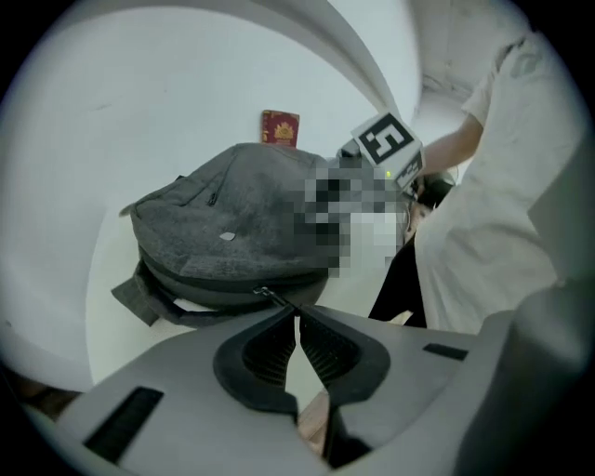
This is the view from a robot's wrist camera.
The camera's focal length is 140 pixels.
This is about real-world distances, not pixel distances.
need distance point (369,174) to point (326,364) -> ~7.8 in.
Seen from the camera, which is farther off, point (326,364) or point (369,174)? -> Point (369,174).
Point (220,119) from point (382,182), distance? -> ~20.9 in.
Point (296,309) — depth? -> ~3.9 in.
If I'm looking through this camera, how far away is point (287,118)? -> ~18.8 in.
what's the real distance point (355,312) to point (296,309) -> ~4.7 in.
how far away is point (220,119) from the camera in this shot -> ~13.9 in.
